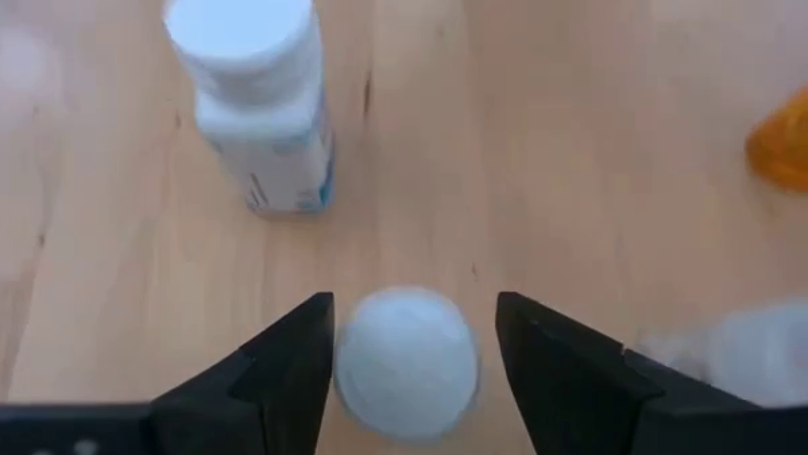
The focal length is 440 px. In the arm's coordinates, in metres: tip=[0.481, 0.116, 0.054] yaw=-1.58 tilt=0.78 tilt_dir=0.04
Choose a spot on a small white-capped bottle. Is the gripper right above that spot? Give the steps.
Small white-capped bottle: pixel (405, 363)
Where the gripper would land: (416, 318)
Error right in the picture ≈ -0.003 m
Error up in the picture ≈ -0.013 m
Picture right, in the arm's axes = (cos(yaw), sin(yaw)) = (cos(-1.58), sin(-1.58)) = (-0.009, -1.000)
Picture up, in the arm's axes = (-sin(yaw), cos(yaw)) = (1.000, -0.009)
Move = error right * picture right + error up * picture up = -0.003 * (-0.009, -1.000) + (-0.013) * (1.000, -0.009) = (-0.013, 0.003) m
Target = tip + move = (0.481, 0.116) + (-0.013, 0.003) = (0.468, 0.119) m
Length of the move = sqrt((-0.013)^2 + 0.003^2) = 0.013 m
Lined up (within 0.02 m)? 0.013 < 0.02, so yes
